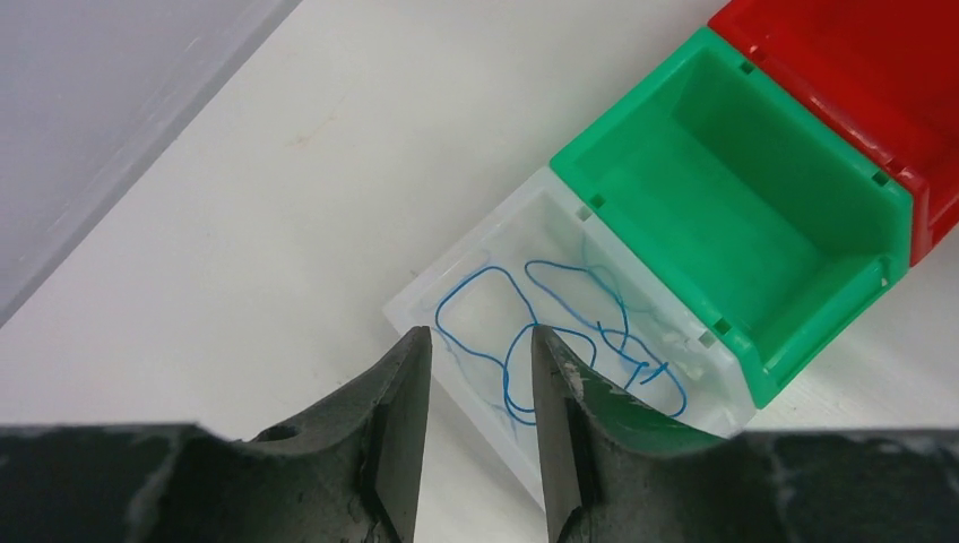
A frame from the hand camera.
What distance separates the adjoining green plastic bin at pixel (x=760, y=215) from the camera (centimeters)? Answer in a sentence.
The distance from the camera to the adjoining green plastic bin at pixel (x=760, y=215) is 32.3 centimeters.
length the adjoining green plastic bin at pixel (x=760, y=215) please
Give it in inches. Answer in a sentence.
Physically, the adjoining green plastic bin at pixel (x=760, y=215) is about 7.1 inches in length.
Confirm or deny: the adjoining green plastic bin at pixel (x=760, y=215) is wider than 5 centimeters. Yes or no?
yes
